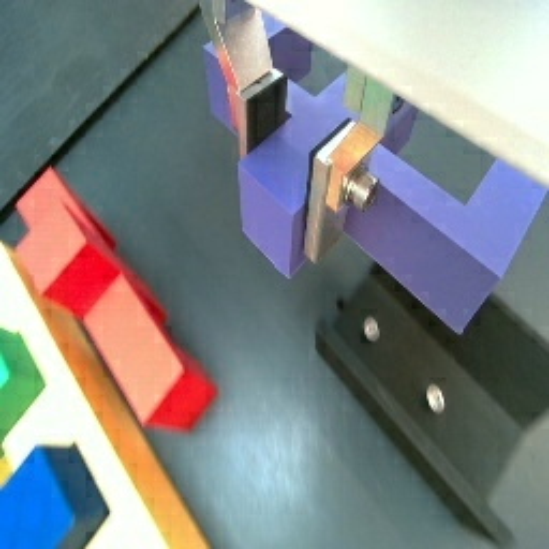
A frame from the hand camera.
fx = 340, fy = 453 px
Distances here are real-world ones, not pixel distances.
> Distance, pixel (73,39) to pixel (88,224)? Say it as you would aloud.
Eighteen centimetres.
> What is the depth value of pixel (73,39)? Say it as you would aloud.
Thirty-one centimetres.
> Pixel (410,266) and pixel (470,335): which is further from the camera?
Pixel (470,335).
> How far from the camera would you say pixel (432,305) is? Say it as you would aloud.
Fifteen centimetres.
> Depth estimate for pixel (176,378), please. Say it as you would aloud.
Eighteen centimetres.
> How far back from the lens is pixel (312,357)? Say it as you would aloud.
Twenty-four centimetres.
